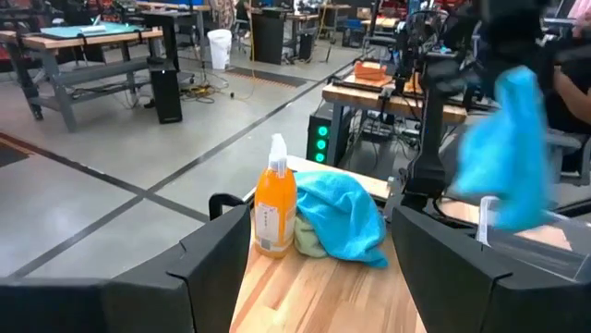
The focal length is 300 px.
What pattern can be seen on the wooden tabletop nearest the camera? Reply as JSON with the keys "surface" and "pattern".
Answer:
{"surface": "wooden tabletop", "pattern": "wood grain in strips of lighter and darker tones"}
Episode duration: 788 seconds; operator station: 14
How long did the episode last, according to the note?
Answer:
788 seconds
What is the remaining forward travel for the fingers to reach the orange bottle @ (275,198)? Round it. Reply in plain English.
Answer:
0.40 m more.
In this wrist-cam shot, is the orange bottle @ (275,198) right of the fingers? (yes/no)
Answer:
no
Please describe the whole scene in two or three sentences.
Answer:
A robot gripper's dark fingers frame a wooden table in a large workshop, with an orange bottle and a bright blue cloth on it. On the right, a dark robot arm holds up another blue cloth near a clear plastic bin. Behind them is a grey floor with dark lines, along with several workbenches and equipment.
